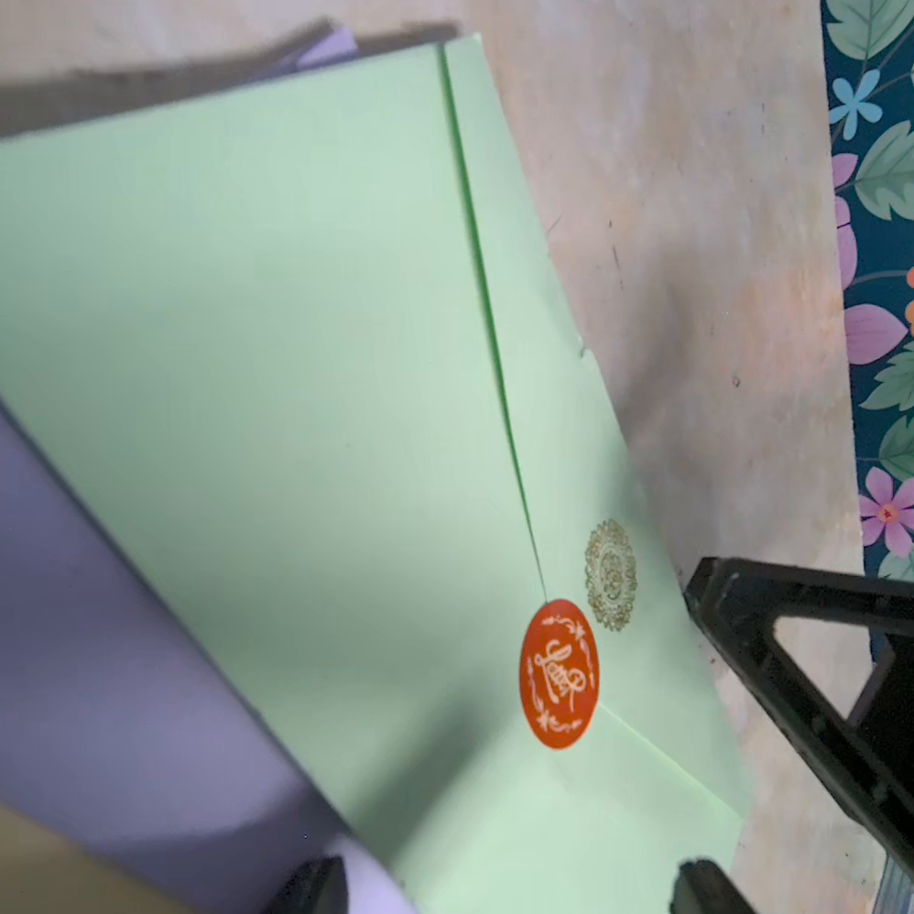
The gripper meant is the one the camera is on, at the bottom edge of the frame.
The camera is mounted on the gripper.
For the TCP to aim directly at the light green envelope at (237,418), the required in-plane correction is 1.6 inches to the left and 2.5 inches up.
Distance from the claw tips to the red seal sticker at (558,674) is estimated at 2.3 inches.
The fingertips would draw even with the light green envelope at (237,418) after a forward move of 1.0 inches.
